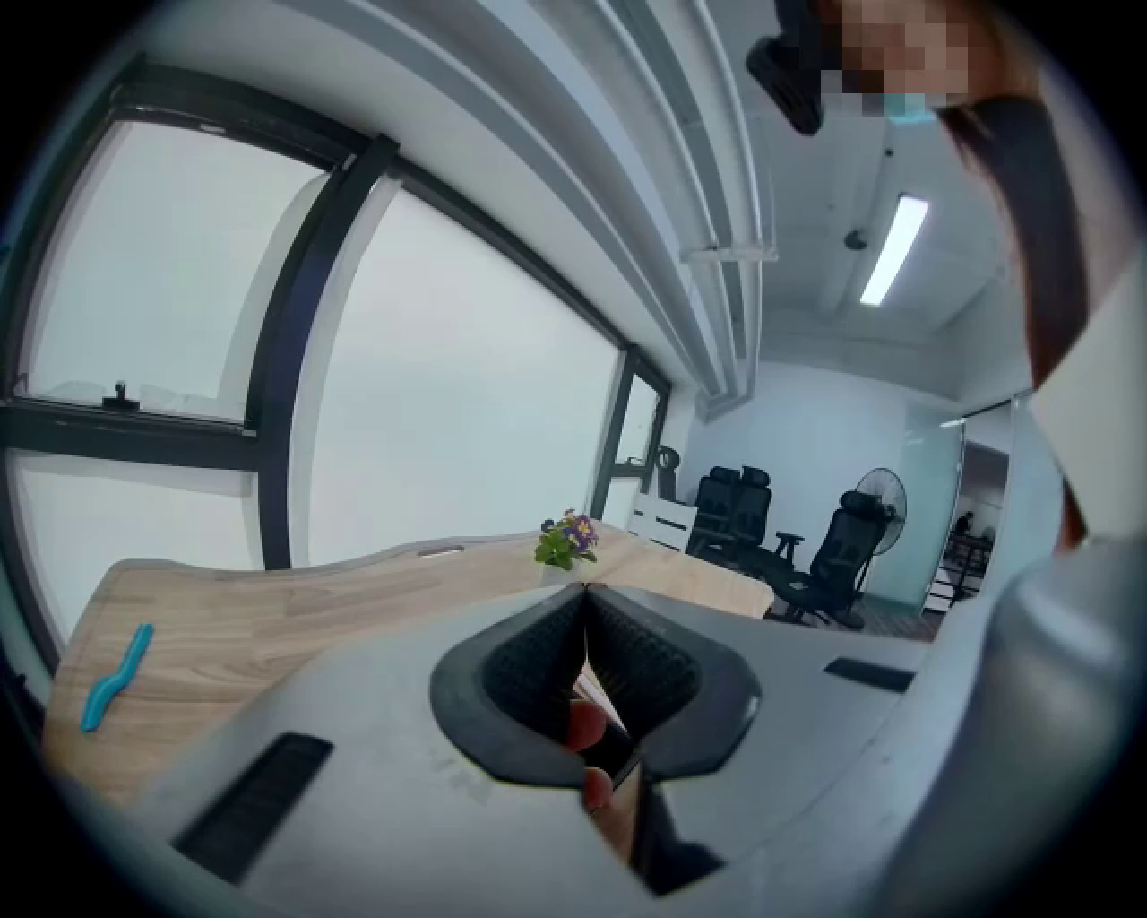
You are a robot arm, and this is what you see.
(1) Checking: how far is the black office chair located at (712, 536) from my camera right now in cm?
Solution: 139.6 cm.
